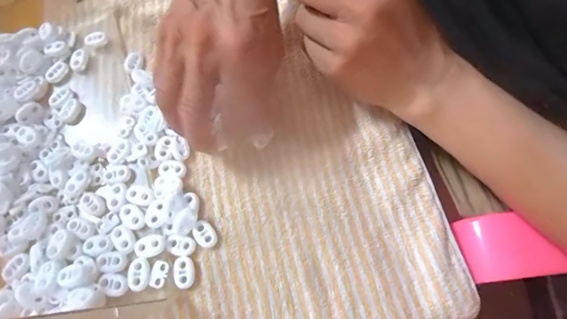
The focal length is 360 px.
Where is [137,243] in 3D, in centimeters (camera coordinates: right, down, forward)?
(-10.8, 6.2, 26.0)

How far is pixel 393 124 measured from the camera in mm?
303

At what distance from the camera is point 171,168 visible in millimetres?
287

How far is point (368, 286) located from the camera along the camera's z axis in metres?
0.259

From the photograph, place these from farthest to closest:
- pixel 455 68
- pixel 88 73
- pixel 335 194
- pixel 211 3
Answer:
pixel 88 73, pixel 335 194, pixel 455 68, pixel 211 3

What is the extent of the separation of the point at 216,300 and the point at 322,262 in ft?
0.267

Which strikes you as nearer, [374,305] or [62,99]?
[374,305]

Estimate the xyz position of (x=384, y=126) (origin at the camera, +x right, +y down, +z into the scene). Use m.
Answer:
(0.084, -0.028, 0.301)

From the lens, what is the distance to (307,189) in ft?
0.939

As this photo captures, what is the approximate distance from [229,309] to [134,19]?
11.30 inches

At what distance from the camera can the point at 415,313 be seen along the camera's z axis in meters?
0.253

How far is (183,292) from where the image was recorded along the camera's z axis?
0.259 meters

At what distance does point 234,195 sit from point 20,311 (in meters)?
0.169

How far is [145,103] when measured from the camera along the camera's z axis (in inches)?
11.91

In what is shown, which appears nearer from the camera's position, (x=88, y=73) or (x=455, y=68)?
(x=455, y=68)

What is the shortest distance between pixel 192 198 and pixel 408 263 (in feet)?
0.556

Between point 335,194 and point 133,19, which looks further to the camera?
point 133,19

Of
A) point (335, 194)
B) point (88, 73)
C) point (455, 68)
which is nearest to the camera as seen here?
point (455, 68)

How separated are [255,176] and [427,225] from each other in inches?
5.42

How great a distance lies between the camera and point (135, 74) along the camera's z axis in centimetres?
31.3

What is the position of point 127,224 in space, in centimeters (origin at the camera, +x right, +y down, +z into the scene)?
(-11.7, 4.9, 26.4)

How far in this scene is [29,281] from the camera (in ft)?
0.815

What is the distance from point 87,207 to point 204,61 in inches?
5.88
